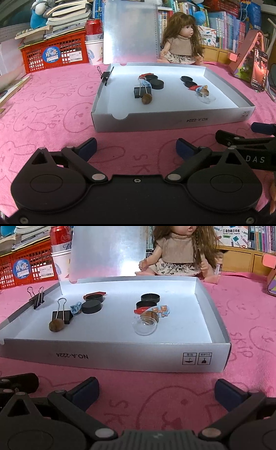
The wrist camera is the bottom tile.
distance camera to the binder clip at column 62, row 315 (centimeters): 26.6
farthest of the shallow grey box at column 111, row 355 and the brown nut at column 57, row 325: brown nut
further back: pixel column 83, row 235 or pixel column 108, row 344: pixel column 83, row 235
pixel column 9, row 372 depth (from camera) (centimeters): 18.3
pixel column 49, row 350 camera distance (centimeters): 17.8
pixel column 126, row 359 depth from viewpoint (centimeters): 16.9
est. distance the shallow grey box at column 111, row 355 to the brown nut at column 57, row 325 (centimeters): 12.5
